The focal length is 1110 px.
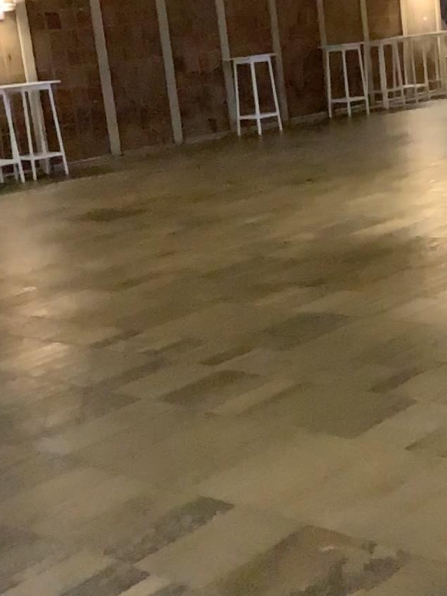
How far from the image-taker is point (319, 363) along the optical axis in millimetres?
4872

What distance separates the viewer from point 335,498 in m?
3.49

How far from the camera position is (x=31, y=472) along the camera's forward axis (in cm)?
401

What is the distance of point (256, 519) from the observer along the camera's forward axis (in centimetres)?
341

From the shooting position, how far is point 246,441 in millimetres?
4069

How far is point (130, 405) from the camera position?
182 inches
